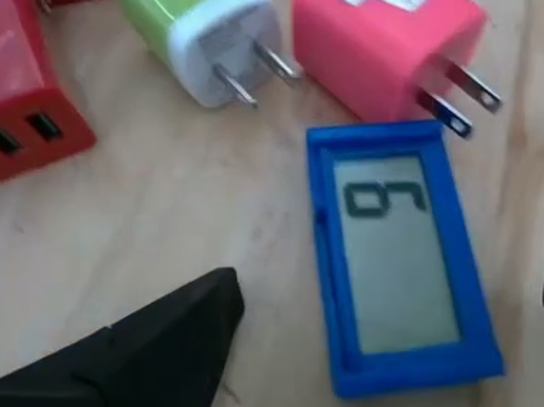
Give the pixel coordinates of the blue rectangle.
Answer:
(399,254)

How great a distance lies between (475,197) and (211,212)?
0.07 m

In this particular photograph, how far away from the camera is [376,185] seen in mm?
106

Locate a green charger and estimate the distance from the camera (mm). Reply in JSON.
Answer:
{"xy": [194, 10], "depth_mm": 109}

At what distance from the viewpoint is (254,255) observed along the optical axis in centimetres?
11.3

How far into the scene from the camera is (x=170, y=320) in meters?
0.08

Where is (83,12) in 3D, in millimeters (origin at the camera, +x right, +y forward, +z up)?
(-55, 146, 57)

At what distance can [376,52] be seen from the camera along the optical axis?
0.10 meters

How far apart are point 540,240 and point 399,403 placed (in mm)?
52

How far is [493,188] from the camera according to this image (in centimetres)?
11.2

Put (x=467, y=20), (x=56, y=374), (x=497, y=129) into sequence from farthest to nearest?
(x=497, y=129) > (x=467, y=20) > (x=56, y=374)

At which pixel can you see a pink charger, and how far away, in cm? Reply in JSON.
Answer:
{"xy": [376, 17], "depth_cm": 9.8}

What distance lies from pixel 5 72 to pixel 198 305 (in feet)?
0.21

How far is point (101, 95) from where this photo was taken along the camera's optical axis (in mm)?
134

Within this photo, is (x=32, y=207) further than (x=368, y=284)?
Yes

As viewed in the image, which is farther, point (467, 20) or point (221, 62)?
point (221, 62)

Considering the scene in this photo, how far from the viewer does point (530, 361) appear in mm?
96

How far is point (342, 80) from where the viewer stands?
4.55 inches

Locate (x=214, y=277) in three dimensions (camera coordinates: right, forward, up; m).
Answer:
(-0.012, 0.103, -0.016)

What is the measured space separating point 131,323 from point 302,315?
0.129ft
